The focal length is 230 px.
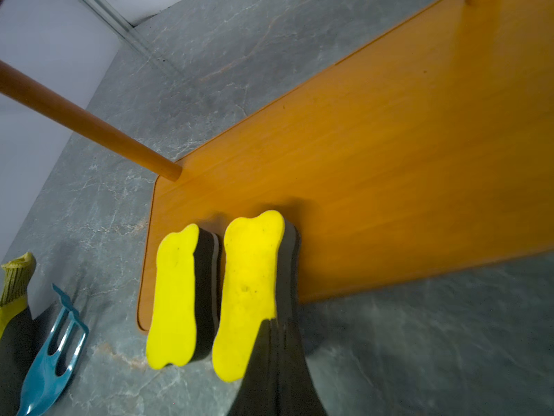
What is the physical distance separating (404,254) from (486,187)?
0.133ft

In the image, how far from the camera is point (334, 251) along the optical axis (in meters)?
0.118

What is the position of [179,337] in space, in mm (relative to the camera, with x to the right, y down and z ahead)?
(-50, 62, 121)

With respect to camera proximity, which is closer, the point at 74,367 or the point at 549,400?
the point at 549,400

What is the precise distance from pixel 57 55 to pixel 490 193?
0.703 metres

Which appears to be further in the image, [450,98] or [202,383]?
[202,383]

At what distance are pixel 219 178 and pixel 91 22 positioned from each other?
59.2 centimetres

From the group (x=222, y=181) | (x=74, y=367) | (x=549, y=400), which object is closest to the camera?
(x=549, y=400)

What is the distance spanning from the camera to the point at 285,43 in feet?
0.689

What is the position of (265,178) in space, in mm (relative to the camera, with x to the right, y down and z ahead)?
(-8, -19, 158)

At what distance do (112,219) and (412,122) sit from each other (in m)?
0.301

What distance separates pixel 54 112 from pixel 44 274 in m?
0.282

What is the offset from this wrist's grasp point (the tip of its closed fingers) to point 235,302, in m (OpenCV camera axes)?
(-0.018, -0.008, 0.012)

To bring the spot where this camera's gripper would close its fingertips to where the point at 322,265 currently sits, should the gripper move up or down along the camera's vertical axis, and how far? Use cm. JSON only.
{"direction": "up", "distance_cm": 2.2}

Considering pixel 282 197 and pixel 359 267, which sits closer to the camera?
pixel 359 267

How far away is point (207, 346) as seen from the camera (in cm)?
12.0

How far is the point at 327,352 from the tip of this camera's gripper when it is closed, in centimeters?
3.3

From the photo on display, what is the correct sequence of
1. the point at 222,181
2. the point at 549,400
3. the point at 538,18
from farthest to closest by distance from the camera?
the point at 222,181
the point at 538,18
the point at 549,400

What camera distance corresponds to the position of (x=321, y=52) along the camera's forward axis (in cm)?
18.3

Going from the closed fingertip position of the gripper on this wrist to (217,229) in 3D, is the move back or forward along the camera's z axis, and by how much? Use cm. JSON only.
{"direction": "forward", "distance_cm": 6.7}

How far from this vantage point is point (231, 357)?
0.331 ft

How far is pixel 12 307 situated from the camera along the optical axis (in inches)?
9.45

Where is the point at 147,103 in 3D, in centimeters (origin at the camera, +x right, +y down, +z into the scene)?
(-18.5, -14.0, 32.6)

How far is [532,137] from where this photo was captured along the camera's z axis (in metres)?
0.094

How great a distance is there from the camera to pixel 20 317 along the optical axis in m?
0.245

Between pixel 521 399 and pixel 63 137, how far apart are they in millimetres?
683

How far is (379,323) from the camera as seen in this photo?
105 mm
